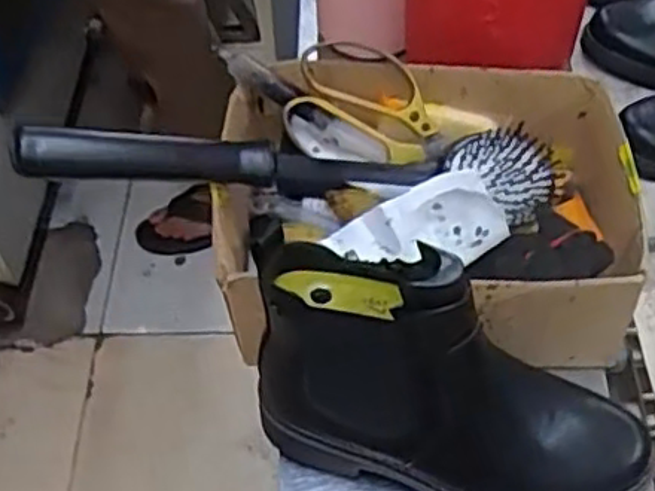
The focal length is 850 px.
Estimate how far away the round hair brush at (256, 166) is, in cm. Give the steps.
Opposite edges: (25, 176), (566, 176)
Real span across the line of sight ≈ 36.2 cm
Span in pixels = 566 - 25 = 541 px
Distance from the camera = focal length * real span / span in pixels = 850 * 36.2 / 541 = 56.9 cm
